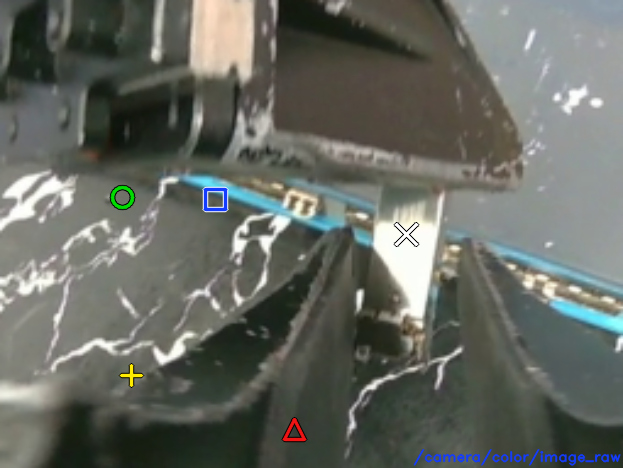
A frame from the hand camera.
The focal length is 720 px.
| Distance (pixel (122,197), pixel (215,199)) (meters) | 0.043 |
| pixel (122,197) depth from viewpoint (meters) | 0.351 |
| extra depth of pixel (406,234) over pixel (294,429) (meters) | 0.064 |
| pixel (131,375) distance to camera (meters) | 0.323 |
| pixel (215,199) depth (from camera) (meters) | 0.346 |
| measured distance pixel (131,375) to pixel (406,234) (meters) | 0.212 |
